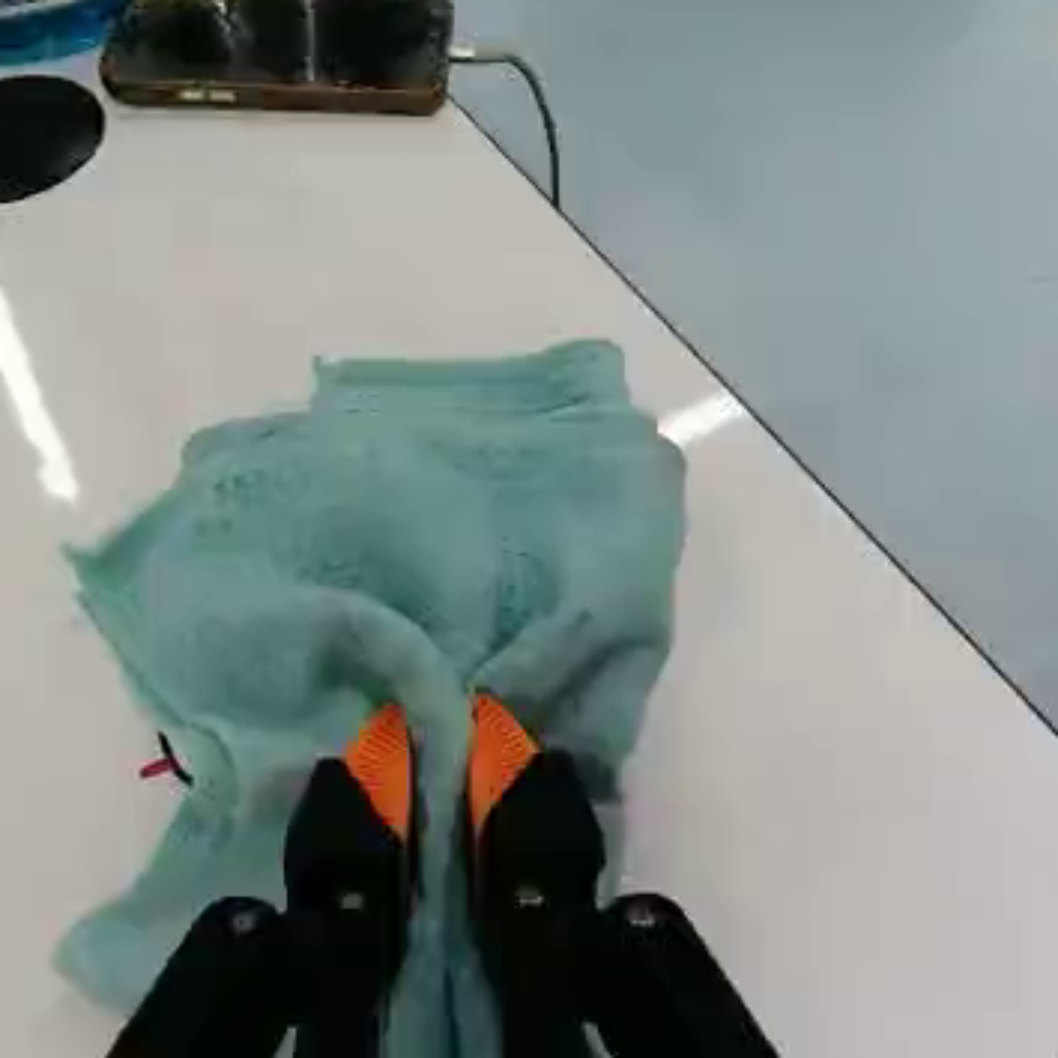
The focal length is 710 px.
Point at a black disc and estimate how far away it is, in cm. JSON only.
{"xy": [4, 138], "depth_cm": 32.6}
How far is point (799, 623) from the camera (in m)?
0.232
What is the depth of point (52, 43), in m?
0.342
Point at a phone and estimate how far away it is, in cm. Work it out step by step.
Position in the image: (198, 46)
Endpoints: (109, 41), (447, 54)
Apparent span = sqrt((447 - 109)**2 + (54 - 41)**2) = 338 px
Real span ~ 16.2 cm
Distance = focal length * real span / apparent span = 710 * 16.2 / 338 = 34.0 cm
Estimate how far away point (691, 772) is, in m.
0.214
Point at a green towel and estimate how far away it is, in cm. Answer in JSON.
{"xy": [449, 527], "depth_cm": 17.1}
